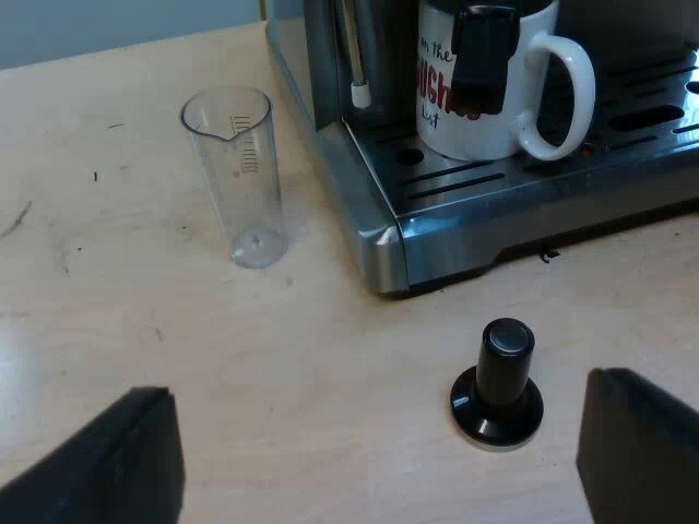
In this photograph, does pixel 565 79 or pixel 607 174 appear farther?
pixel 565 79

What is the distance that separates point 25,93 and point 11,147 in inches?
3.40

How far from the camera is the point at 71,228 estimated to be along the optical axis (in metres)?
0.486

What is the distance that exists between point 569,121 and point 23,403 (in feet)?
1.273

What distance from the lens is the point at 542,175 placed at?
41.7 cm

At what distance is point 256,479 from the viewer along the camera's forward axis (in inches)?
13.67

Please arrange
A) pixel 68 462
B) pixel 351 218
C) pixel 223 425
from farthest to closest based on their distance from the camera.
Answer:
pixel 351 218, pixel 223 425, pixel 68 462

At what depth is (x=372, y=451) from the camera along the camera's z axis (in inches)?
13.98

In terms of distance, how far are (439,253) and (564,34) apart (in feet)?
0.656

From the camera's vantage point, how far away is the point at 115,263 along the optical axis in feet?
1.508

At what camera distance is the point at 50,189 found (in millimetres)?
519

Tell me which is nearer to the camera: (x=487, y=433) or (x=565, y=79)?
(x=487, y=433)

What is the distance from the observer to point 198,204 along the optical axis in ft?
1.636

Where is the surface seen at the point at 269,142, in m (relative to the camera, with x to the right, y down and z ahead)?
(-0.052, -0.080, 0.389)

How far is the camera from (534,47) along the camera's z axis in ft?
1.217

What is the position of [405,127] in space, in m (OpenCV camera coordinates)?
(0.033, -0.105, 0.459)

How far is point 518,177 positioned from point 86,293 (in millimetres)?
291
